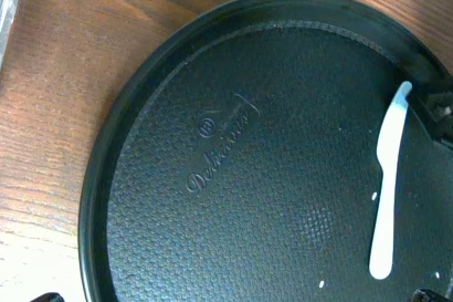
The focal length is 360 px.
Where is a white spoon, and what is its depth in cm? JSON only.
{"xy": [393, 122], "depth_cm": 31.2}
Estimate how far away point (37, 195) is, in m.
0.229
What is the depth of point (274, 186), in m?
0.277
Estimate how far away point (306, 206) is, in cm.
28.6
